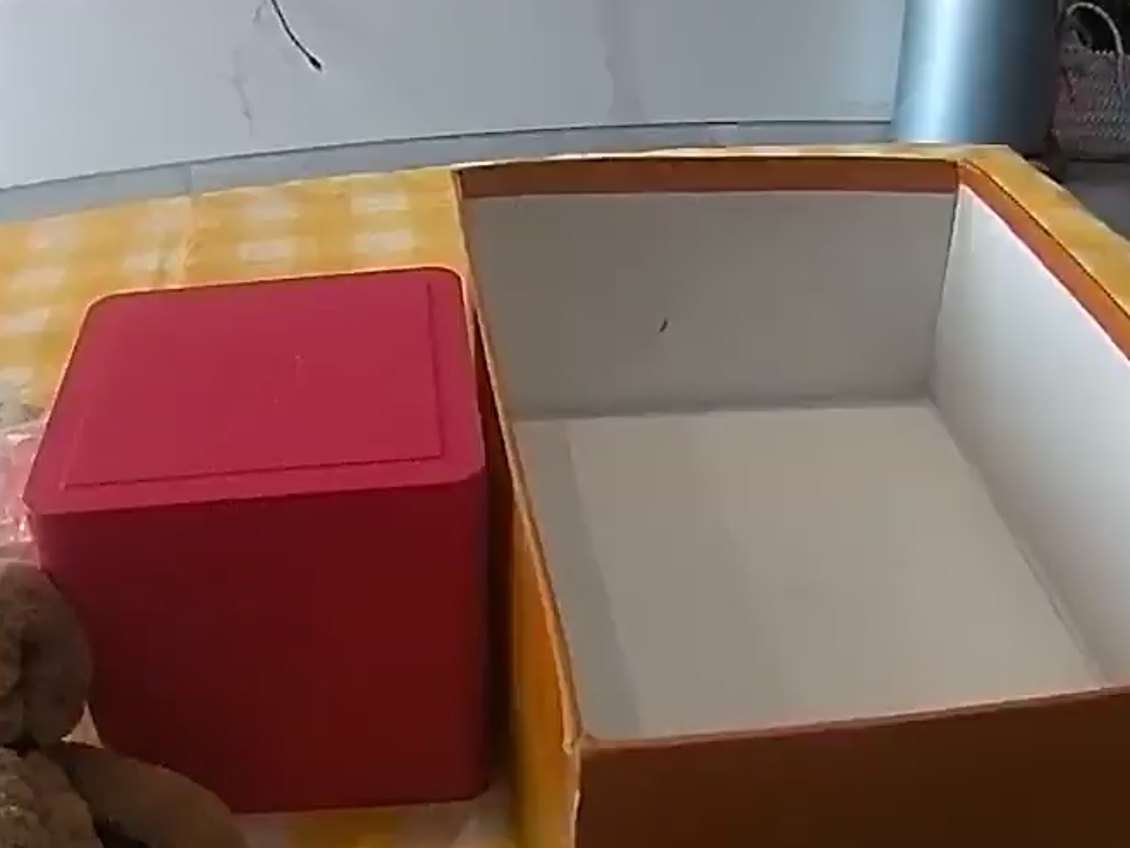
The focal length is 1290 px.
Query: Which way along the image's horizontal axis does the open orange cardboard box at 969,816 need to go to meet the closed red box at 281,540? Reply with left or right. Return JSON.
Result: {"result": "left"}
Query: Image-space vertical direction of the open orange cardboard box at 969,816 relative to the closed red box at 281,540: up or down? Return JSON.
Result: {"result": "down"}
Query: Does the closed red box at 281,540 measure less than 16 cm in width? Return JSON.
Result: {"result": true}
